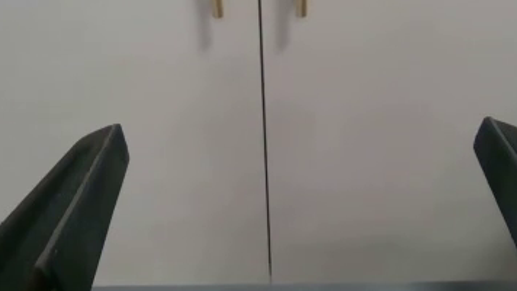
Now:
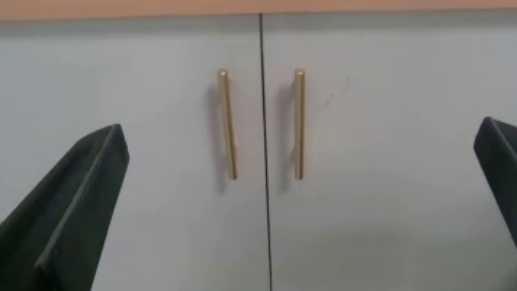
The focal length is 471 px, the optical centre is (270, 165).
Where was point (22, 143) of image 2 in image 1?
out of view
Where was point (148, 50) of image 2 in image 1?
out of view
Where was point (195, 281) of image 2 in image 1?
[176, 182]
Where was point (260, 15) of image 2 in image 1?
out of view
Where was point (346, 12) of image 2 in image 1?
out of view
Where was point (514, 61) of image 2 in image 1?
out of view
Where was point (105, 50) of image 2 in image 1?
out of view
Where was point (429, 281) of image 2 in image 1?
[456, 184]
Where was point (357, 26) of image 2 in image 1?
out of view
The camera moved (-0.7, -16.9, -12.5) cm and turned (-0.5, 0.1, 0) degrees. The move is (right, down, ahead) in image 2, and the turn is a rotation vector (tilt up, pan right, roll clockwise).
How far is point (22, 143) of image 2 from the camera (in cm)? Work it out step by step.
Match in image 1: out of view, so can't triangulate
Depth by eye ≈ 58.0 cm
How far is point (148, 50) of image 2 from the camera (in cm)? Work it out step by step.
Match in image 1: out of view, so can't triangulate
Depth by eye ≈ 50.4 cm
